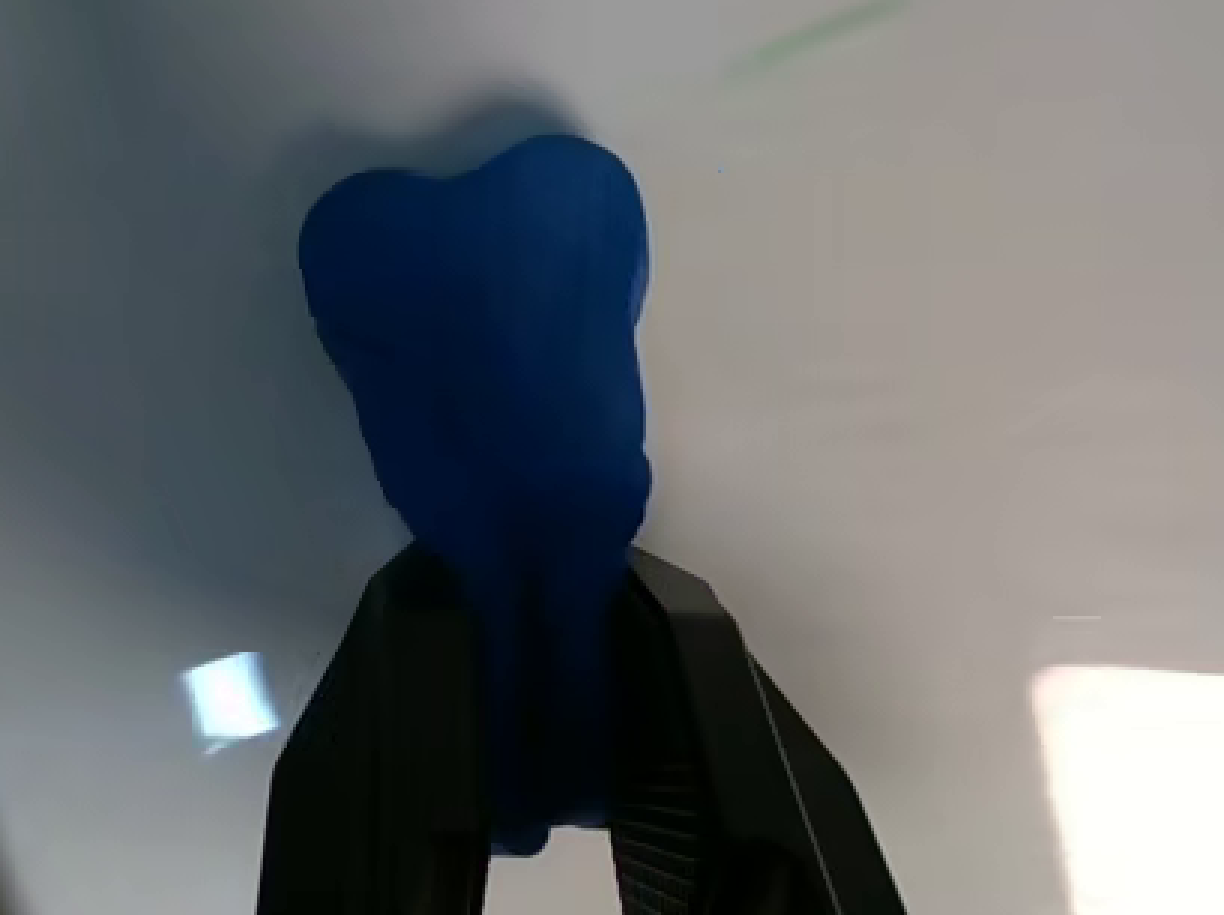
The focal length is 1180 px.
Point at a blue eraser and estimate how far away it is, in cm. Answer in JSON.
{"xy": [477, 297], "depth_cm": 12.6}
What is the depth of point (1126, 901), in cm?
18.1
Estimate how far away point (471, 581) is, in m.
0.126
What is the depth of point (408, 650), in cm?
10.5
